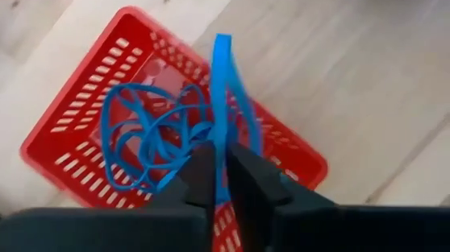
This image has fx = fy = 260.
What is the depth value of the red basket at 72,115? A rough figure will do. 17 centimetres
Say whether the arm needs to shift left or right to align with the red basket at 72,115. left
